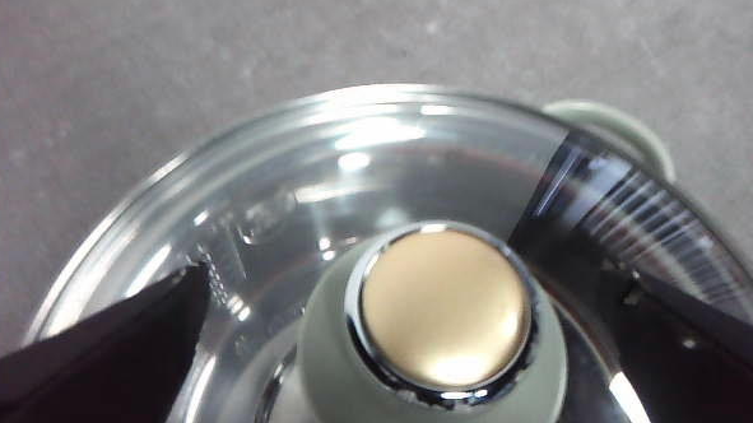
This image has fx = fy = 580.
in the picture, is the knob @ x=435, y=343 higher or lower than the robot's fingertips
lower
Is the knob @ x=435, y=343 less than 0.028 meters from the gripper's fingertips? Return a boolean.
true
